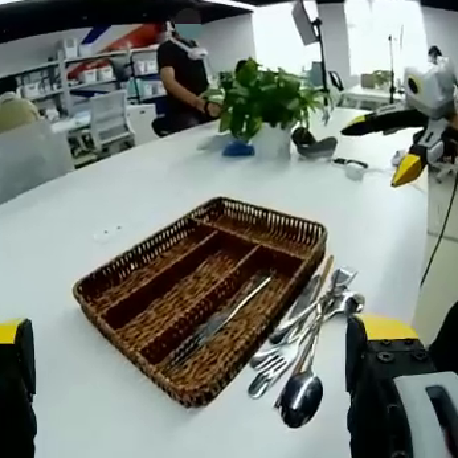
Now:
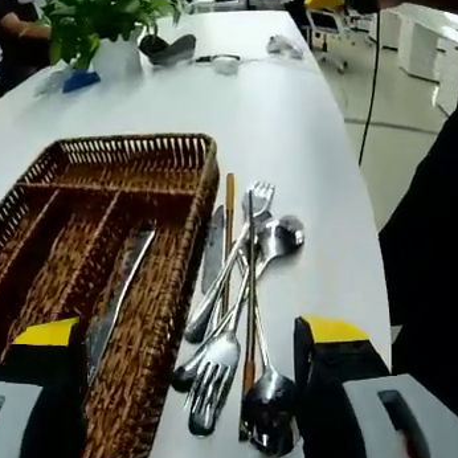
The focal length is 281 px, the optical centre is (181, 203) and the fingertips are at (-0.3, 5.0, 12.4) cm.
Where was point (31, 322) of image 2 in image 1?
[171, 302]
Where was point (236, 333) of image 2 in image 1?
[300, 345]
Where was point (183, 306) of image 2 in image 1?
[274, 321]
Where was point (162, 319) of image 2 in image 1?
[258, 324]
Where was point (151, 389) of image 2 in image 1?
[236, 360]
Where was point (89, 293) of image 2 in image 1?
[218, 298]
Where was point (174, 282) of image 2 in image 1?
[273, 307]
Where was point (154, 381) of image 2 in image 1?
[240, 356]
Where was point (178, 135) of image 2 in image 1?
[305, 220]
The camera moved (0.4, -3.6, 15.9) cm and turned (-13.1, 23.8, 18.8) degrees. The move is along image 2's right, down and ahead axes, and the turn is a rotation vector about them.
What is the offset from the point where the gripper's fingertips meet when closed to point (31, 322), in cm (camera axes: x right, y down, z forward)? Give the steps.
In image 1: (171, 302)
Lens distortion: too large to triangulate
Estimated depth ≈ 23.0 cm
Right of the camera ≈ -14.8 cm
Down from the camera ≈ 11.7 cm
Offset = (right, down, depth) − fingertips = (-14.8, 11.7, 23.0) − (-0.3, 5.0, 12.4) = (-14.5, 6.7, 10.6) cm
Would the fingertips close on that exact spot? no
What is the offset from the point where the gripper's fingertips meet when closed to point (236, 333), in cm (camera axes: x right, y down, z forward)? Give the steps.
In image 1: (300, 345)
Lens distortion: too large to triangulate
Estimated depth ≈ 20.5 cm
Right of the camera ≈ 4.4 cm
Down from the camera ≈ 10.3 cm
Offset = (right, down, depth) − fingertips = (4.4, 10.3, 20.5) − (-0.3, 5.0, 12.4) = (4.7, 5.3, 8.1) cm
Would the fingertips close on that exact spot? no
